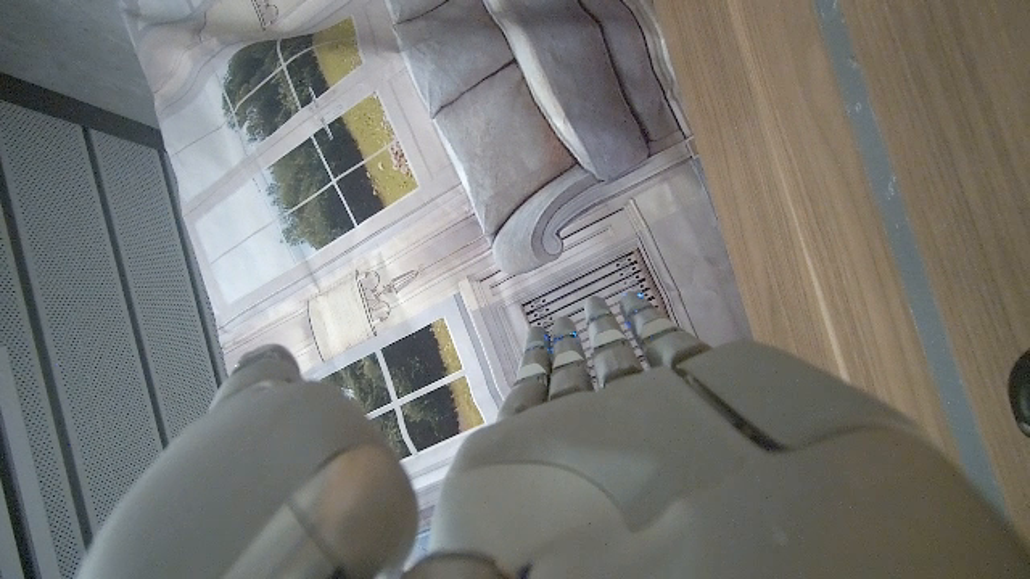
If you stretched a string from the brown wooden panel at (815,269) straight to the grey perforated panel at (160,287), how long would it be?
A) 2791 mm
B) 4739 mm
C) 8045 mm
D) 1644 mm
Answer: D
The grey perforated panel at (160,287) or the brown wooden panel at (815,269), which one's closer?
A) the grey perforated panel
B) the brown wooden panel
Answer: B
